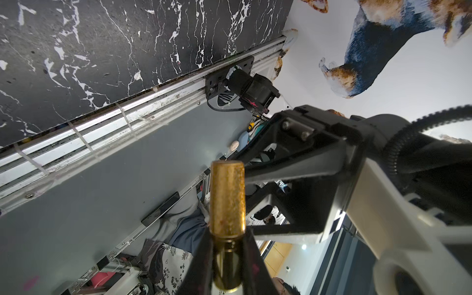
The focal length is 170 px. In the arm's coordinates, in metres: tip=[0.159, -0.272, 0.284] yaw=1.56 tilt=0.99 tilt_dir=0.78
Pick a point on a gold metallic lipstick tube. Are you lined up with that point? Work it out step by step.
Gold metallic lipstick tube: pixel (227, 262)
Spot straight below the gripper: (45, 33)
Gap right in the image ≈ -0.007 m, ignoring height (the point only appears right of the landing spot because of the viewpoint)
Gap up in the image ≈ 0.021 m, ignoring height (the point only appears below the landing spot because of the viewpoint)
Image right, in the arm's axes = (cos(yaw), sin(yaw)) = (cos(1.56), sin(1.56)) = (0.011, 1.000)
Image up, in the arm's axes = (-sin(yaw), cos(yaw)) = (-1.000, 0.011)
Move = gap right * image right + gap up * image up = -0.007 * (0.011, 1.000) + 0.021 * (-1.000, 0.011) = (-0.021, -0.007) m
New position = tip + move = (0.159, -0.272) + (-0.021, -0.007) = (0.138, -0.279) m
Length of the move = sqrt((-0.021)^2 + (-0.007)^2) = 0.022 m
Lined up (within 0.02 m)? 0.022 >= 0.02, so no
